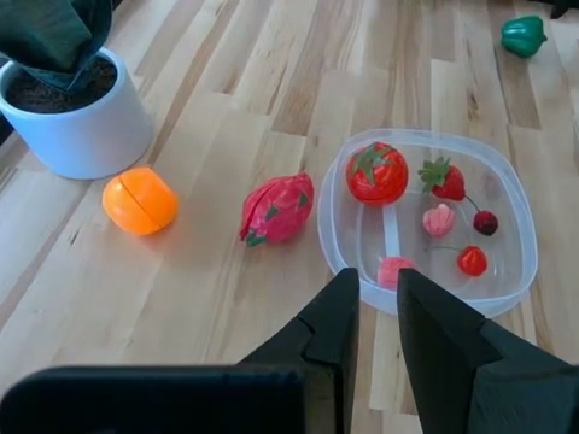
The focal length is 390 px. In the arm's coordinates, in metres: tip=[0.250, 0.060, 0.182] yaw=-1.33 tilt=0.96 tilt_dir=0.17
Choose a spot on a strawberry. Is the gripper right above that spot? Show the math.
Strawberry: at (445, 181)
Going straight down, the gripper lands at: (336, 409)
Offset right in the picture ~ 0.095 m
Offset up in the picture ~ 0.192 m
Picture right, in the arm's axes = (cos(yaw), sin(yaw)) = (cos(-1.33), sin(-1.33)) = (0.238, -0.971)
Picture up, in the arm's axes = (-sin(yaw), cos(yaw)) = (0.971, 0.238)
Move = offset right * picture right + offset up * picture up = 0.095 * (0.238, -0.971) + 0.192 * (0.971, 0.238) = (0.209, -0.047) m
New position = tip + move = (0.250, 0.060) + (0.209, -0.047) = (0.459, 0.013) m
Distance to move = sqrt(0.209**2 + (-0.047)**2) = 0.214 m
Lined up (within 0.02 m)? 0.214 >= 0.02, so no
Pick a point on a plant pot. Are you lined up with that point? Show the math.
Plant pot: at (71, 117)
Going straight down, the gripper lands at: (336, 409)
Offset right in the picture ~ -0.219 m
Offset up in the picture ~ 0.193 m
Picture right, in the arm's axes = (cos(yaw), sin(yaw)) = (cos(-1.33), sin(-1.33)) = (0.238, -0.971)
Picture up, in the arm's axes = (-sin(yaw), cos(yaw)) = (0.971, 0.238)
Move = offset right * picture right + offset up * picture up = -0.219 * (0.238, -0.971) + 0.193 * (0.971, 0.238) = (0.135, 0.259) m
New position = tip + move = (0.250, 0.060) + (0.135, 0.259) = (0.385, 0.319) m
Distance to move = sqrt(0.135**2 + 0.259**2) = 0.292 m
Lined up (within 0.02 m)? 0.292 >= 0.02, so no
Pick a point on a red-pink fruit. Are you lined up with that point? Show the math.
Red-pink fruit: at (279, 207)
Going straight down, the gripper lands at: (336, 409)
Offset right in the picture ~ -0.052 m
Offset up in the picture ~ 0.139 m
Picture right, in the arm's axes = (cos(yaw), sin(yaw)) = (cos(-1.33), sin(-1.33)) = (0.238, -0.971)
Picture up, in the arm's axes = (-sin(yaw), cos(yaw)) = (0.971, 0.238)
Move = offset right * picture right + offset up * picture up = -0.052 * (0.238, -0.971) + 0.139 * (0.971, 0.238) = (0.123, 0.084) m
New position = tip + move = (0.250, 0.060) + (0.123, 0.084) = (0.373, 0.144) m
Distance to move = sqrt(0.123**2 + 0.084**2) = 0.149 m
Lined up (within 0.02 m)? 0.149 >= 0.02, so no
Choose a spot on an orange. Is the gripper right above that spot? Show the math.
Orange: at (139, 200)
Going straight down, the gripper lands at: (336, 409)
Offset right in the picture ~ -0.159 m
Offset up in the picture ~ 0.136 m
Picture right, in the arm's axes = (cos(yaw), sin(yaw)) = (cos(-1.33), sin(-1.33)) = (0.238, -0.971)
Picture up, in the arm's axes = (-sin(yaw), cos(yaw)) = (0.971, 0.238)
Move = offset right * picture right + offset up * picture up = -0.159 * (0.238, -0.971) + 0.136 * (0.971, 0.238) = (0.094, 0.187) m
New position = tip + move = (0.250, 0.060) + (0.094, 0.187) = (0.344, 0.247) m
Distance to move = sqrt(0.094**2 + 0.187**2) = 0.209 m
Lined up (within 0.02 m)? 0.209 >= 0.02, so no
